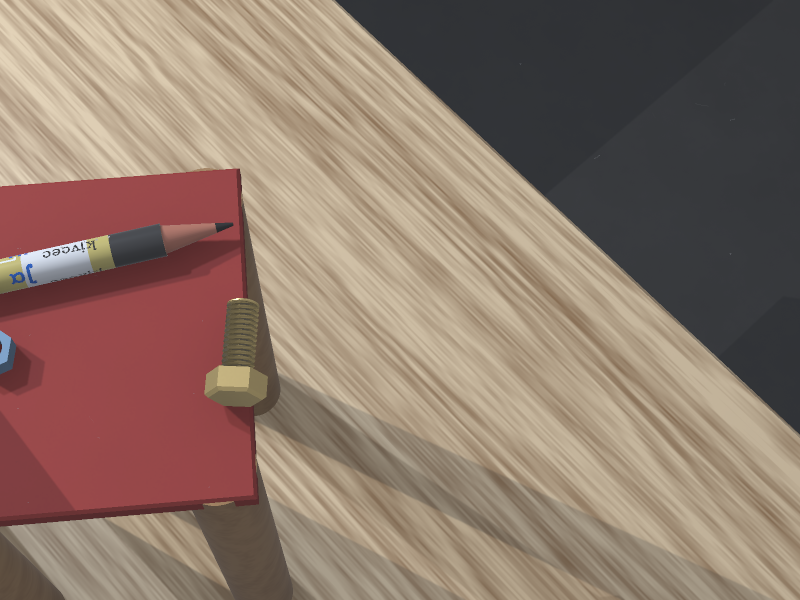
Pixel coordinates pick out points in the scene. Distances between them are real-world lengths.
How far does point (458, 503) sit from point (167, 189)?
0.695ft

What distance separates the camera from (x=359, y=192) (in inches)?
25.91

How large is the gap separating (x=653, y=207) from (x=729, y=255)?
8.5 cm

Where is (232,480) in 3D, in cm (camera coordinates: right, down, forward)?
(-4.8, 5.2, 42.0)

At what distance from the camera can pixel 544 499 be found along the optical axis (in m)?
0.60

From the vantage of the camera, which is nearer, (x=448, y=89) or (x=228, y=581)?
(x=228, y=581)

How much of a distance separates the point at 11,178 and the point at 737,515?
0.35 m

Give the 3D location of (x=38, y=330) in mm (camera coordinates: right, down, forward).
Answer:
(-109, 9, 438)

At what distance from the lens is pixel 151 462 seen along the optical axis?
1.385 ft

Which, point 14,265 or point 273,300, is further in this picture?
point 273,300

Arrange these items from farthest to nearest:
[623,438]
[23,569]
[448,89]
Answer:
[448,89] > [623,438] > [23,569]

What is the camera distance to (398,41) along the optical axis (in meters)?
1.47

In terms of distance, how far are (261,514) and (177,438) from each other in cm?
4.4

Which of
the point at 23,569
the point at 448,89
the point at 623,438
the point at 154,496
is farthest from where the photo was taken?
the point at 448,89

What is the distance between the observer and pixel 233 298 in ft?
1.45

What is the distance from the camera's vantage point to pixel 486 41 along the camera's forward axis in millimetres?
1472

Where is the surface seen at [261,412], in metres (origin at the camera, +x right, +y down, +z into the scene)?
(-0.058, 0.047, 0.614)

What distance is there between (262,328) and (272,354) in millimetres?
37

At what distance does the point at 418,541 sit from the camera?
59.6cm

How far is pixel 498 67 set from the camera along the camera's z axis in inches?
57.48

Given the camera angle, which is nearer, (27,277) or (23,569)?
(27,277)

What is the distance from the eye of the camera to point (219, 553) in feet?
1.58

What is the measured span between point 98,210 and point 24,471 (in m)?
0.09
